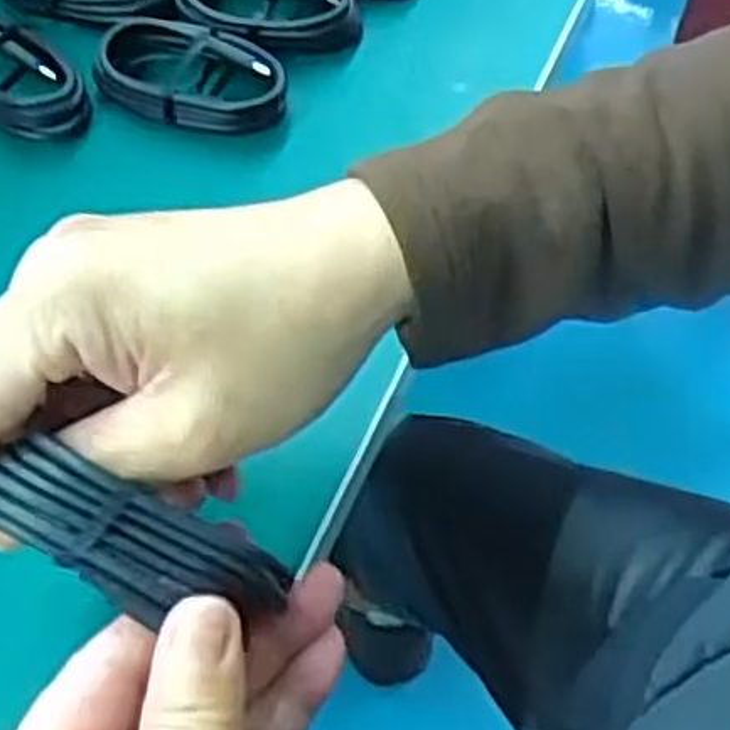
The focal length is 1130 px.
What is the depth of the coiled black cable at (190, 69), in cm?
43.2
